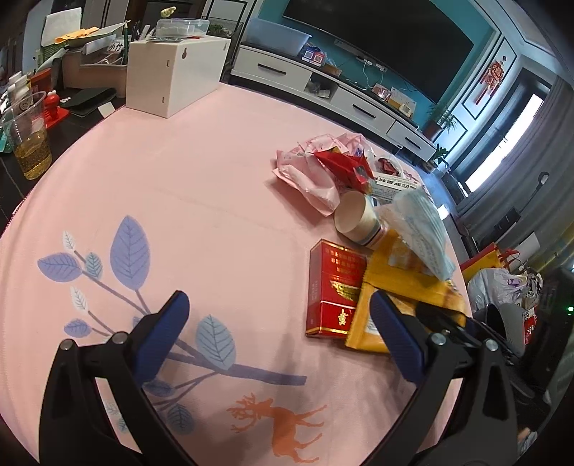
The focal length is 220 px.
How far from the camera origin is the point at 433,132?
1.737 metres

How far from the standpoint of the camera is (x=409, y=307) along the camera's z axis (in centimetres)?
15.9

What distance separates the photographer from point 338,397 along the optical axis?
0.465 feet

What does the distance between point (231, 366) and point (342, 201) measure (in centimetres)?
20.7

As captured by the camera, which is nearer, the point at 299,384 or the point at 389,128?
the point at 299,384

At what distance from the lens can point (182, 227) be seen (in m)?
0.185

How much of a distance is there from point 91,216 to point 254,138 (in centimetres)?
24.5

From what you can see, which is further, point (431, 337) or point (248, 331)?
point (248, 331)

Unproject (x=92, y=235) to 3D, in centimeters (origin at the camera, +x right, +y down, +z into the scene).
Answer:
(-16.5, 0.4, 14.3)

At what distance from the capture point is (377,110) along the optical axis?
1544 millimetres

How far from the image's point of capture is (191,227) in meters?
0.189

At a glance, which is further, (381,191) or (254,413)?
(381,191)

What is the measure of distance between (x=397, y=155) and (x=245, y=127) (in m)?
2.054

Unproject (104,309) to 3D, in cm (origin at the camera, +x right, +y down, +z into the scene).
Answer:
(-13.0, 5.9, 11.9)

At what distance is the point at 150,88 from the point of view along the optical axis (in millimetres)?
232

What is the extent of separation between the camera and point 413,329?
0.072 m

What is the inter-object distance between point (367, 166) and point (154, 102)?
0.310 meters

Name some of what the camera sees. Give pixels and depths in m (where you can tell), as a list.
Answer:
- pink tablecloth [201, 172]: 0.232 m
- curtained window [502, 151]
- dark television [387, 39]
